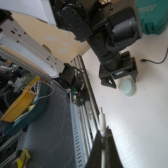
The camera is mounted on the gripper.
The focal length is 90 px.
Prompt: Which of the white charging plug near column 101, row 122 and point column 25, row 61 is at the front, depth-wise?
Response: white charging plug near column 101, row 122

Prompt: Which of point column 49, row 36 and point column 115, row 65 is at the front, depth-wise?
Response: point column 115, row 65

Prompt: Which of point column 147, row 14 and point column 147, row 134 is at the front, depth-wise?
Response: point column 147, row 134

Prompt: For this image, determine the depth of point column 148, row 9. (Unit: cm) Leave out the unit.
Response: 35.6

Prompt: Compute the depth of point column 98, row 113 in camera coordinates. (Unit: cm) Leave out the unit.
Response: 37.7

